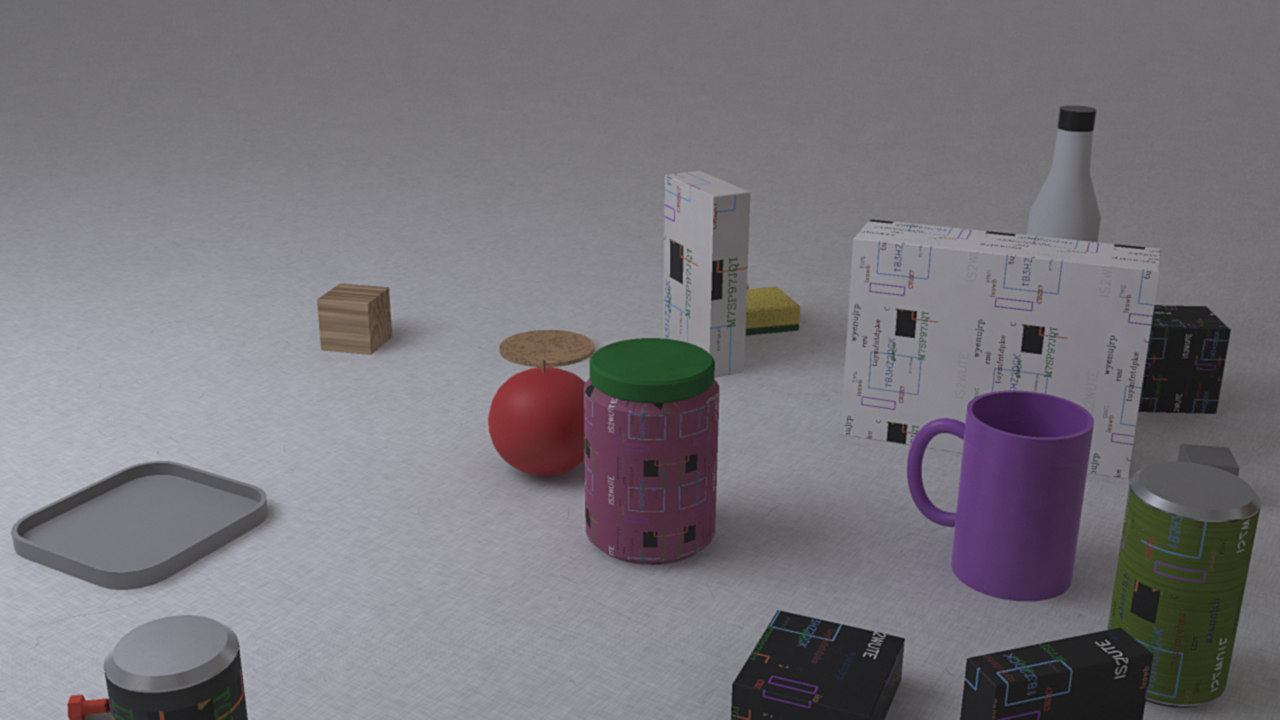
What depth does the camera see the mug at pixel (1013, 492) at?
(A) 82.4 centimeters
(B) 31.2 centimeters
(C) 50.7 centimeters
(A) 82.4 centimeters
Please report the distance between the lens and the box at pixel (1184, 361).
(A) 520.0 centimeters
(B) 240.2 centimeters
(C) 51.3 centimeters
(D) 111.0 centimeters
(D) 111.0 centimeters
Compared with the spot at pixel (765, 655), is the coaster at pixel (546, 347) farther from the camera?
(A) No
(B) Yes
(B) Yes
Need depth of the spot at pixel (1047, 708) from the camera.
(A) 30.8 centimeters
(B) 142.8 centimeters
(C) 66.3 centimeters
(C) 66.3 centimeters
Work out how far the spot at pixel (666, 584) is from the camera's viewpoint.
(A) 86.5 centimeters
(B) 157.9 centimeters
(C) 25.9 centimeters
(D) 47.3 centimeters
(A) 86.5 centimeters
